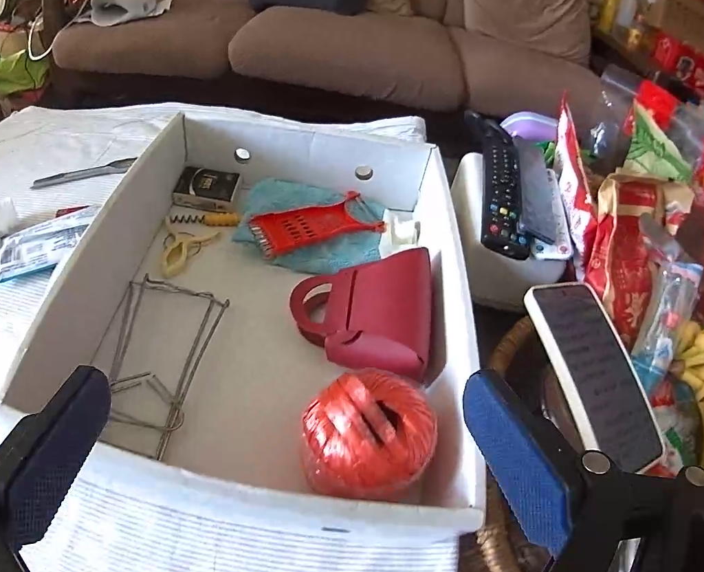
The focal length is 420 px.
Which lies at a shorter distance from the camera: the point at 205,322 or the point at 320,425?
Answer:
the point at 320,425
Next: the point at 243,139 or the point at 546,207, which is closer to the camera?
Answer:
the point at 546,207
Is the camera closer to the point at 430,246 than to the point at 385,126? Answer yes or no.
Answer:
yes
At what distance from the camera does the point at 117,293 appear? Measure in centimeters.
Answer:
about 36.5 centimetres
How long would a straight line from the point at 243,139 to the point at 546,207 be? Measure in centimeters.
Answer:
about 35.2 centimetres
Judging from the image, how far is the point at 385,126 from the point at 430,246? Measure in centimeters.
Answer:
about 28.1 centimetres
